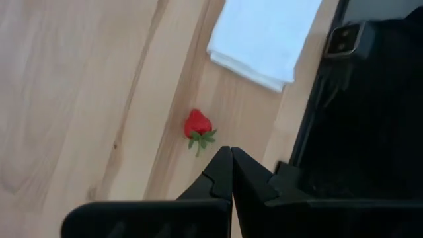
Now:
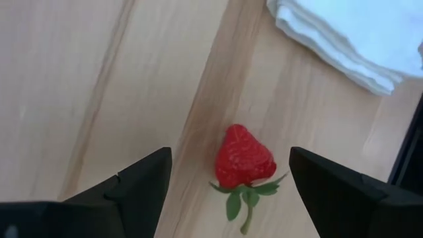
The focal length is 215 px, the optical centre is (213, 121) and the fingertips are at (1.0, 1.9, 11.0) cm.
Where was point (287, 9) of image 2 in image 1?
[214, 54]
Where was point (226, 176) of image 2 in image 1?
[189, 131]
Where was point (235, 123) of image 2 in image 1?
[195, 108]
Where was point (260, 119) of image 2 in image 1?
[208, 106]
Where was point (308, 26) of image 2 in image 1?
[227, 60]
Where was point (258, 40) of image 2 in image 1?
[204, 68]
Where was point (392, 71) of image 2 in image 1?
[278, 79]
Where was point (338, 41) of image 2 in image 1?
[244, 66]
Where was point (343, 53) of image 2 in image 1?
[249, 72]
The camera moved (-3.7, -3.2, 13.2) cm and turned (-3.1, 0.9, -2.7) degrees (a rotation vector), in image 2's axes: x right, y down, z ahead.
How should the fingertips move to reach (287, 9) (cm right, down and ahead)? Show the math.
Match in image 1: (214, 54)
Lens distortion: small
Without the rotation = (214, 54) rotated by (3.1, -0.9, 2.7) degrees = (214, 41)
Shift in x = 214 - 287 = -73 px
Pixels from centre = 214 - 213 = 1 px
Depth = (focal length · move right - pixels from centre · move ahead) / shift = (215 · (-3.7) - 1 · 13.2) / (-73) = (-795.5 - 13.2) / (-73) = -808.7 / (-73) = 11.1 cm
Right of the camera = (x - centre x) · depth / focal length = (287 - 213) · 11.1 / 215 = 3.8 cm
Down from the camera = (y - centre y) · depth / focal length = (9 - 121) · 11.1 / 215 = -5.8 cm
From the fingertips = (right, down, depth) - fingertips = (3.8, -5.8, 11.1) - (1.0, 1.9, 11.0) = (2.8, -7.7, 0.1) cm
Would closing now pinch that exact spot? no
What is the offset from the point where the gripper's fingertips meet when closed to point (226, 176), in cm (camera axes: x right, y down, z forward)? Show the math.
Match in image 1: (189, 131)
Lens distortion: small
Without the rotation = (189, 131) rotated by (3.1, -0.9, 2.7) degrees = (185, 118)
Shift in y = 118 - 176 = -58 px
Pixels from centre = 118 - 121 = -3 px
Depth = (focal length · move down - pixels from centre · move ahead) / shift = (215 · (-3.2) - (-3) · 13.2) / (-58) = (-688 - (-39.6)) / (-58) = -648.4 / (-58) = 11.2 cm
Right of the camera = (x - centre x) · depth / focal length = (226 - 213) · 11.2 / 215 = 0.7 cm
Down from the camera = (y - centre y) · depth / focal length = (176 - 121) · 11.2 / 215 = 2.9 cm
From the fingertips = (right, down, depth) - fingertips = (0.7, 2.9, 11.2) - (1.0, 1.9, 11.0) = (-0.3, 1.0, 0.2) cm
Would closing now pinch that exact spot? yes
